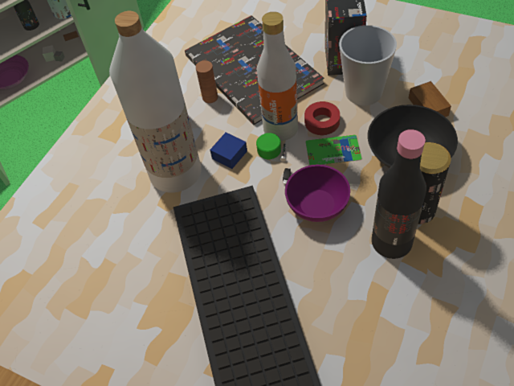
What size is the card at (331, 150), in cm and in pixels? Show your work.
Physical span ≈ 8.5 cm
Opposite edges: (307, 153), (358, 147)
Apparent span = √((358 - 307)² + (153 - 147)²) = 51 px
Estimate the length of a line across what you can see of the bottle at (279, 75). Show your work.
Physical span ≈ 5.7 cm
Opposite edges: (258, 76), (295, 75)
Apparent span = √((295 - 258)² + (76 - 75)²) = 37 px
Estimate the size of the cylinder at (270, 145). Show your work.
Physical span ≈ 3.9 cm
Opposite edges: (256, 145), (280, 145)
Apparent span = 280 - 256 = 24 px
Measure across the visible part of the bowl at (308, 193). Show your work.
Physical span ≈ 9.7 cm
Opposite edges: (285, 193), (349, 193)
Apparent span = 349 - 285 = 64 px
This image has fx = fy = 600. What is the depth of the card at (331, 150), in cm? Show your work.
Depth = focal length × physical span / apparent span = 600 × 8.5 / 51 = 100.0 cm
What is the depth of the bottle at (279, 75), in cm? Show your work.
Depth = focal length × physical span / apparent span = 600 × 5.7 / 37 = 92.4 cm
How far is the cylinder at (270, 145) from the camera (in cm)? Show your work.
Depth = focal length × physical span / apparent span = 600 × 3.9 / 24 = 97.5 cm
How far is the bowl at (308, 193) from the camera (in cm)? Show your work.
Depth = focal length × physical span / apparent span = 600 × 9.7 / 64 = 90.9 cm
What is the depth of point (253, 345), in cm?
79.9
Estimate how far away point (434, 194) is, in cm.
83.5
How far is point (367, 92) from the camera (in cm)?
101.3
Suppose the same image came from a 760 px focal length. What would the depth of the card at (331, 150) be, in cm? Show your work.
Depth = focal length × physical span / apparent span = 760 × 8.5 / 51 = 126.7 cm
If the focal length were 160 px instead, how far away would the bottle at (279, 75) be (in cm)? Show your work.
Depth = focal length × physical span / apparent span = 160 × 5.7 / 37 = 24.6 cm
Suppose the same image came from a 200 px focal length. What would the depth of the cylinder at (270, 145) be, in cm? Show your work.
Depth = focal length × physical span / apparent span = 200 × 3.9 / 24 = 32.5 cm
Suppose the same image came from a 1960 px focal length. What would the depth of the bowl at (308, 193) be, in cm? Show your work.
Depth = focal length × physical span / apparent span = 1960 × 9.7 / 64 = 297.1 cm
